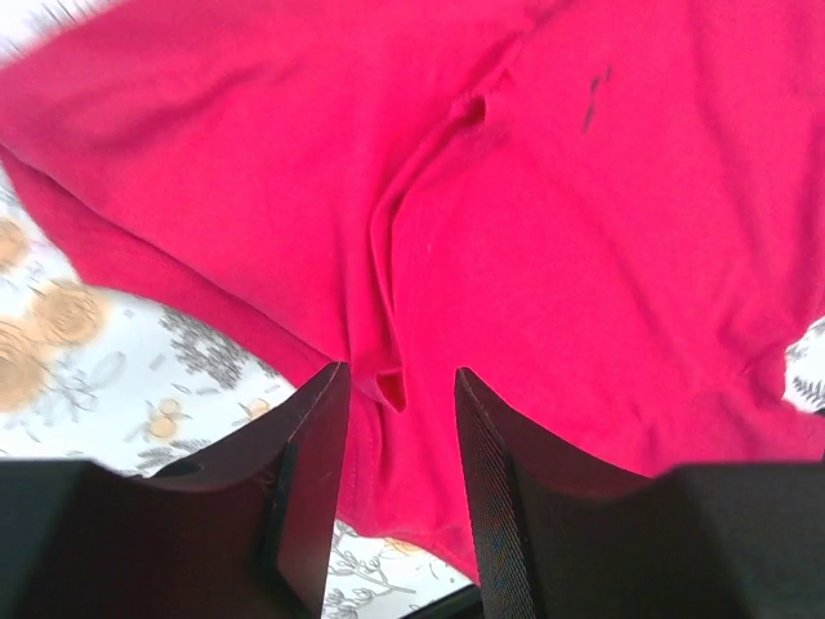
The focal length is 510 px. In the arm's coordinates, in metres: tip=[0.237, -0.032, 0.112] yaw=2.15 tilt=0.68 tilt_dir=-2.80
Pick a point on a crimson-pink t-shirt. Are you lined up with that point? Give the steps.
Crimson-pink t-shirt: at (562, 199)
Spot straight below the gripper: (365, 312)
Error right in the image ≈ 0.100 m
Error up in the image ≈ 0.052 m
Image right, in the arm's axes = (cos(yaw), sin(yaw)) = (cos(2.15), sin(2.15)) = (-0.547, 0.837)
Image up, in the arm's axes = (-sin(yaw), cos(yaw)) = (-0.837, -0.547)
Move = error right · image right + error up · image up = 0.100 · (-0.547, 0.837) + 0.052 · (-0.837, -0.547) = (-0.098, 0.055) m
Target = tip + move = (0.237, -0.032) + (-0.098, 0.055) = (0.139, 0.023) m
Distance to move = √((-0.098)² + 0.055²) = 0.112 m
Lined up (within 0.02 m)? 0.112 ≥ 0.02, so no
